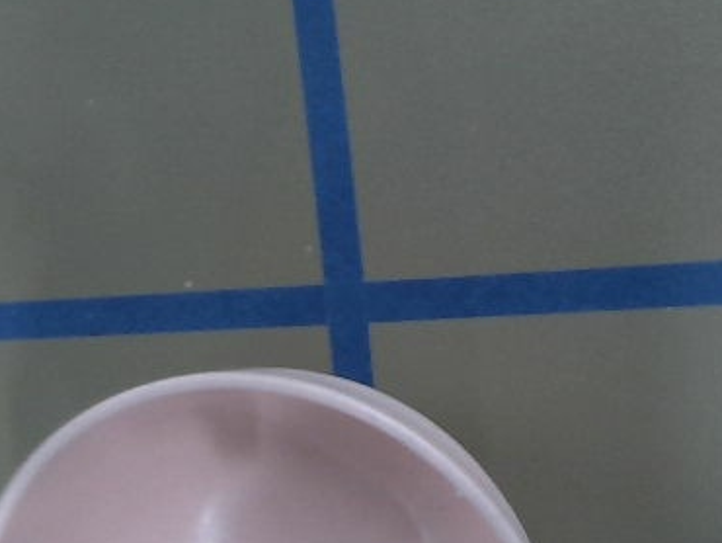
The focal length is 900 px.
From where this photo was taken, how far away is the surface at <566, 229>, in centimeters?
20.2 centimetres.
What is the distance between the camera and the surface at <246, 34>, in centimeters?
21.3 centimetres.
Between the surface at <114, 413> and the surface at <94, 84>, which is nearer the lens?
The surface at <114, 413>.
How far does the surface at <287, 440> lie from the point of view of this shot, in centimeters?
20.9 centimetres.
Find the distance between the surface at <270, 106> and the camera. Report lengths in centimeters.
21.4 centimetres.
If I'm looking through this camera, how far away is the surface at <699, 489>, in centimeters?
20.3 centimetres.
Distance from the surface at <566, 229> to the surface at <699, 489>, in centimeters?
6.6 centimetres.
